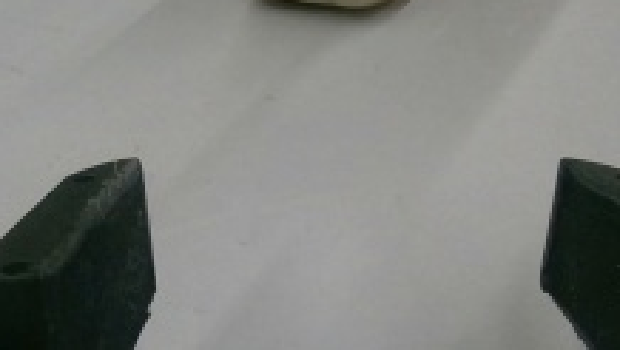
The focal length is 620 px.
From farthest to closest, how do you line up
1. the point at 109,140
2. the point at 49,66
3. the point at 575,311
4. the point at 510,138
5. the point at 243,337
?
the point at 49,66 > the point at 109,140 > the point at 510,138 > the point at 243,337 > the point at 575,311

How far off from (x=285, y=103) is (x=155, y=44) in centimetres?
8.5

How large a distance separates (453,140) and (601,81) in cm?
4.6

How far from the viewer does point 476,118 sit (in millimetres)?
185

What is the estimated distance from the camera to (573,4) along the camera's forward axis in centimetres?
20.9

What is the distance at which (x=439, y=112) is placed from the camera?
0.191 metres

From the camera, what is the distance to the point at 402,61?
214 mm

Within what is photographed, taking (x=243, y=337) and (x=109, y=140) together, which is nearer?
(x=243, y=337)

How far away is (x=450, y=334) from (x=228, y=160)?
0.317ft

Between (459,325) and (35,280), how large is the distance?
0.098 metres

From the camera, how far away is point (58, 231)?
83 millimetres

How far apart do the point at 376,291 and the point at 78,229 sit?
86 millimetres

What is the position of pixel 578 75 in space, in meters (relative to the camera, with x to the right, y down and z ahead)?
(0.080, -0.029, 0.185)

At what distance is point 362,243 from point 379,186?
0.80 inches

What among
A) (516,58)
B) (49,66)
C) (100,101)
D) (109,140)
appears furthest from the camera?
(49,66)

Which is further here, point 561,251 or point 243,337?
point 243,337

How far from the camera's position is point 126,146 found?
8.90 inches

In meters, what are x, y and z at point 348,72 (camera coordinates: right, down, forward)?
(0.013, -0.035, 0.218)

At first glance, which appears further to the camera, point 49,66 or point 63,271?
point 49,66

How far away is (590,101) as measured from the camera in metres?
0.177

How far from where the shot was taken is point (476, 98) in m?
0.191

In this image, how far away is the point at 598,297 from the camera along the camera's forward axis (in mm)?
93

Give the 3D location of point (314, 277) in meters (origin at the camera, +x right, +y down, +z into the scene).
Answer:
(0.001, 0.027, 0.161)
